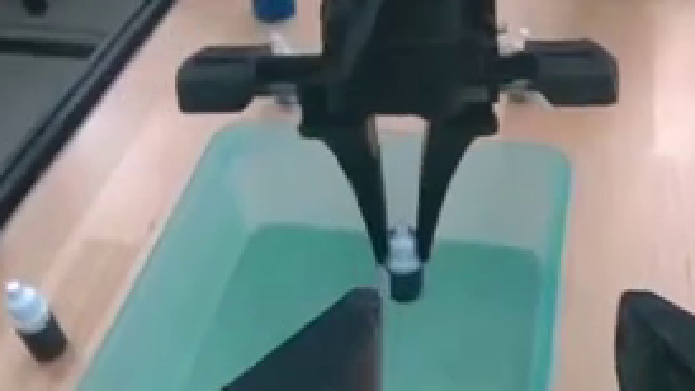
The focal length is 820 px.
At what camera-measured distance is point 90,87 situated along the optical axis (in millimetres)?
599

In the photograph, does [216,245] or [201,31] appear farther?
[201,31]

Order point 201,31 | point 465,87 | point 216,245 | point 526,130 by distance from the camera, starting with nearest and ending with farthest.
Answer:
point 465,87 < point 216,245 < point 526,130 < point 201,31

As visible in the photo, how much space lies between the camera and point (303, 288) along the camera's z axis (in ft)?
1.46

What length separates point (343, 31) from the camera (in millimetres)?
308

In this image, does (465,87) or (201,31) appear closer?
(465,87)

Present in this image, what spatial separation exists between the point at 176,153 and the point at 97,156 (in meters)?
0.05

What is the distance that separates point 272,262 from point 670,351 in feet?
1.26

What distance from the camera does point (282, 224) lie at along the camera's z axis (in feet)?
1.58

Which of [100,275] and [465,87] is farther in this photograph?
[100,275]

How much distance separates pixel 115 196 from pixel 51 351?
0.396 feet

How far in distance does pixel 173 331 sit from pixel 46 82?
1.88 meters

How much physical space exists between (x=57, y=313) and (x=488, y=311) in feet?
0.75

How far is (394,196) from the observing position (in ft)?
1.42

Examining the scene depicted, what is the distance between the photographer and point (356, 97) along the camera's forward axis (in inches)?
12.23

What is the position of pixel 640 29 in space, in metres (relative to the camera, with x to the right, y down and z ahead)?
(0.216, -0.122, 0.593)

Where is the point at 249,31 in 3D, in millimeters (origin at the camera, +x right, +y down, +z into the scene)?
(-73, -125, 642)

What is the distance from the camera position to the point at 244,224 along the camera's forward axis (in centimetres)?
47.3

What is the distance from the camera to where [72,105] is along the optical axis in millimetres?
584

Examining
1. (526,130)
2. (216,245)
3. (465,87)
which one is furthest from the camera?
(526,130)

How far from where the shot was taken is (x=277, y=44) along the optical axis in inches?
21.50

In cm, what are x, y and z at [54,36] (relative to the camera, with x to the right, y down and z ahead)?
(-77.8, -42.4, 228.7)

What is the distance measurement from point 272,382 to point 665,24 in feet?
1.93
